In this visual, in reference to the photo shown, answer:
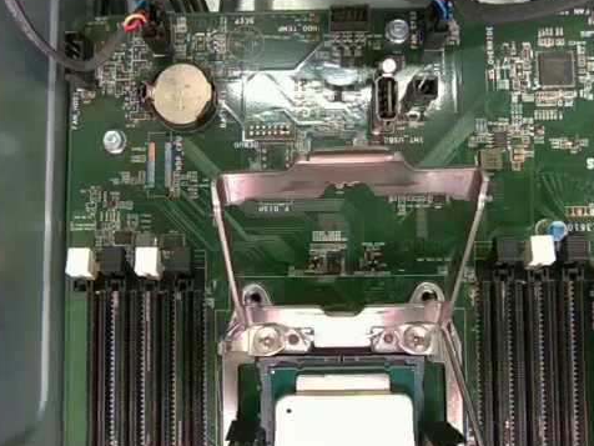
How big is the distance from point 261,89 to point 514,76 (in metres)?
0.084

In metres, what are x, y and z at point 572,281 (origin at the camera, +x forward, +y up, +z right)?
(0.148, -0.018, 0.084)

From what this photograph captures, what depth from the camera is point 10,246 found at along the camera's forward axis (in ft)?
0.459

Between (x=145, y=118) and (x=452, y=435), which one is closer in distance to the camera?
(x=452, y=435)

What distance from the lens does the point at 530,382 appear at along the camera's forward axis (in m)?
0.151

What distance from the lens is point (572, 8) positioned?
6.14 inches

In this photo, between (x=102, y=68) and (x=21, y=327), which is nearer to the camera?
(x=21, y=327)

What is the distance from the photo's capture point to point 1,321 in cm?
13.5

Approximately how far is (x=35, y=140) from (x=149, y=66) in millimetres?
44

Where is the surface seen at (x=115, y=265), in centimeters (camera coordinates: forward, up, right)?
(14.4, -1.2, -5.3)

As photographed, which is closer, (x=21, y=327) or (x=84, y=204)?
(x=21, y=327)

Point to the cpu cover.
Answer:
(348,168)

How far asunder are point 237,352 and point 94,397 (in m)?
0.048

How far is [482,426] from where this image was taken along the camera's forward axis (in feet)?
0.497

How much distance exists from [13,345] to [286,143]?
0.332 feet

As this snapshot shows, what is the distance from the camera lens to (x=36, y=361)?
150mm

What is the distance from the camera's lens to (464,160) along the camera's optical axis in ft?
0.526

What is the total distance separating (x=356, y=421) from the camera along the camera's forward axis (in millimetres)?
147
